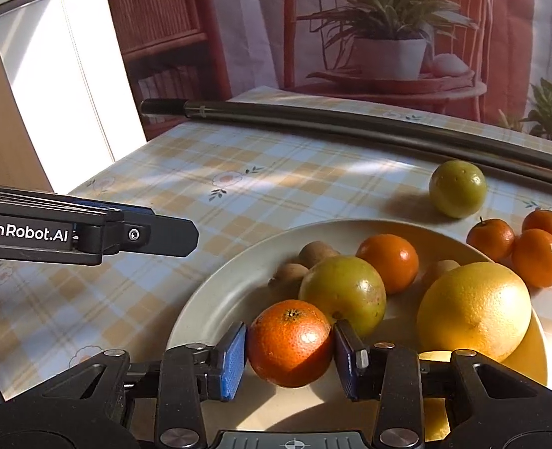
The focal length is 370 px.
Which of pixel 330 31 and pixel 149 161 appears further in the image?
pixel 330 31

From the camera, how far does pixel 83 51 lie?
103.2 cm

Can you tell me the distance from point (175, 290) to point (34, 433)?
21.2 cm

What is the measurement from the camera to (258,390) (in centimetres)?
18.1

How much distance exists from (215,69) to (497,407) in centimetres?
71.7

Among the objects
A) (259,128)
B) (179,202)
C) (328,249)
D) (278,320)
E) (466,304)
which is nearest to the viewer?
(278,320)

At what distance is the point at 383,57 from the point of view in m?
0.640

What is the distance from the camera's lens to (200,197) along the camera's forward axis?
358 millimetres

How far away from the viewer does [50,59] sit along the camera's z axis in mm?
948

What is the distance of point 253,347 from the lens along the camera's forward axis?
124 mm

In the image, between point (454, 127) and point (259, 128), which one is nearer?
point (454, 127)

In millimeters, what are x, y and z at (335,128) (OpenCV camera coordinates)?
(67, -110, 413)

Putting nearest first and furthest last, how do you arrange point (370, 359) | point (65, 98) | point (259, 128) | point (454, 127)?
point (370, 359) < point (454, 127) < point (259, 128) < point (65, 98)

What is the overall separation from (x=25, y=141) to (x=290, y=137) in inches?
37.34

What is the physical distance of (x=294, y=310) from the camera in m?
0.127

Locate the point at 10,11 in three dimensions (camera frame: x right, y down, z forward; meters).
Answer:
(-0.810, -0.655, 0.777)

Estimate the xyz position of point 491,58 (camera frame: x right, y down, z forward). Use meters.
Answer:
(0.438, -0.348, 0.620)

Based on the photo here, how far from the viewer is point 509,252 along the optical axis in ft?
0.688

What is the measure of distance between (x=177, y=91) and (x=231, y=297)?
586 millimetres

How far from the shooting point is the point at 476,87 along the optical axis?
0.662 m

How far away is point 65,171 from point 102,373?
49.07 inches

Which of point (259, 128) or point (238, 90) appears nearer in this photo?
point (259, 128)

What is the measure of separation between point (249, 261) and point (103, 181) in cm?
28.9
